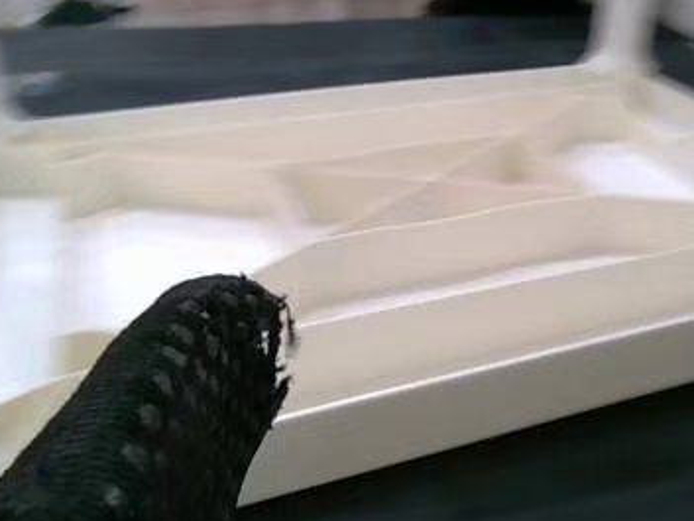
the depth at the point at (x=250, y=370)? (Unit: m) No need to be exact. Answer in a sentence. The point at (x=250, y=370) lies at roughly 0.09 metres from the camera.
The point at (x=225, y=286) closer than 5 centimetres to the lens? No
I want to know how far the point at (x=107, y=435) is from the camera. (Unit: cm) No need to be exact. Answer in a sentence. Seen from the camera, the point at (x=107, y=435) lies at a depth of 7 centimetres.
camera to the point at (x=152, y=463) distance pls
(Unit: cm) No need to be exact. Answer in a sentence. The point at (x=152, y=463) has a depth from the camera of 7 centimetres.
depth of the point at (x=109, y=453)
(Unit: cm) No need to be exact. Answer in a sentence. The point at (x=109, y=453) has a depth from the camera of 7 centimetres.
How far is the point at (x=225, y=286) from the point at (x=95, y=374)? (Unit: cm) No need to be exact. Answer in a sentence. Going straight from the point at (x=225, y=286) to the point at (x=95, y=374) covers 2 centimetres.
